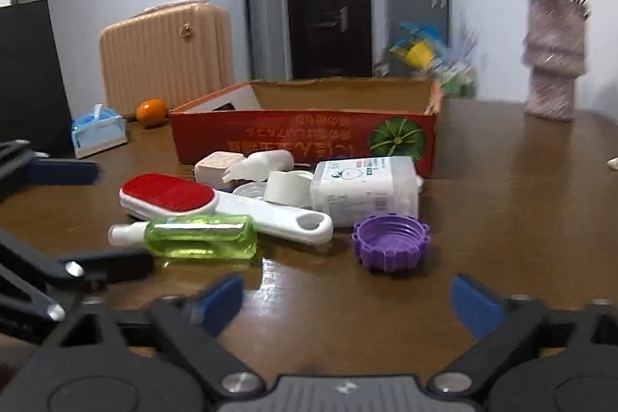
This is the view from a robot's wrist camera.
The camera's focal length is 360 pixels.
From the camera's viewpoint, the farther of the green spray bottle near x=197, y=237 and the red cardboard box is the red cardboard box.
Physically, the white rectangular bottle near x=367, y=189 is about 0.084 m in length.
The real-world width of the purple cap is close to 0.053 m.
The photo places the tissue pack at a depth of 0.514 m.
